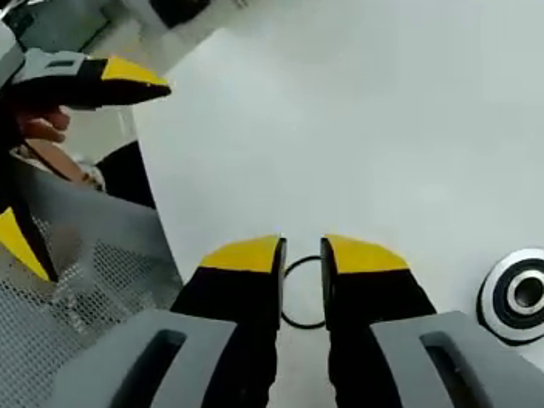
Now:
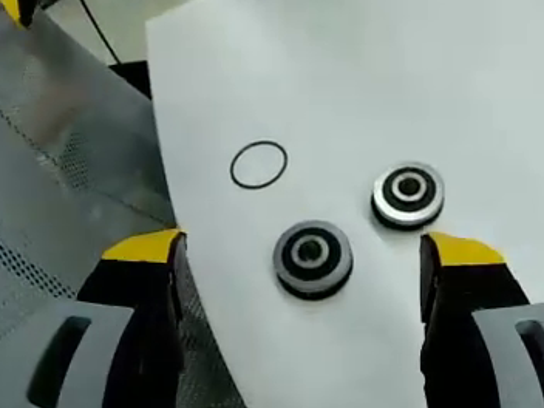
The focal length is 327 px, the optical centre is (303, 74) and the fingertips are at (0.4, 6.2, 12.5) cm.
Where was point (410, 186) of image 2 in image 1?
[530, 290]
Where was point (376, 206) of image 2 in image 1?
[485, 319]
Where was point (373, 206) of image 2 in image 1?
[480, 318]
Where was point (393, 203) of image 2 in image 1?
[509, 318]
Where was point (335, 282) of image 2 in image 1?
out of view
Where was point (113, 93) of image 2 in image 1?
[109, 218]
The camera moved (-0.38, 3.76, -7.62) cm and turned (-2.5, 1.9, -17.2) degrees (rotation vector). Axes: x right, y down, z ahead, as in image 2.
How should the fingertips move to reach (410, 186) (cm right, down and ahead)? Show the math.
In image 1: (530, 290)
Lens distortion: too large to triangulate
Estimated depth ≈ 17.2 cm
Right of the camera ≈ 6.1 cm
Down from the camera ≈ 6.4 cm
Offset = (right, down, depth) - fingertips = (6.1, 6.4, 17.2) - (0.4, 6.2, 12.5) = (5.7, 0.2, 4.7) cm
Would the fingertips close on that exact spot? no
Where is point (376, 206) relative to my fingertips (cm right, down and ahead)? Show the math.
In image 1: (485, 319)
Lens distortion: too large to triangulate
Estimated depth ≈ 16.9 cm
Right of the camera ≈ 4.0 cm
Down from the camera ≈ 7.4 cm
Offset = (right, down, depth) - fingertips = (4.0, 7.4, 16.9) - (0.4, 6.2, 12.5) = (3.6, 1.2, 4.4) cm
Would the fingertips close on that exact spot? no
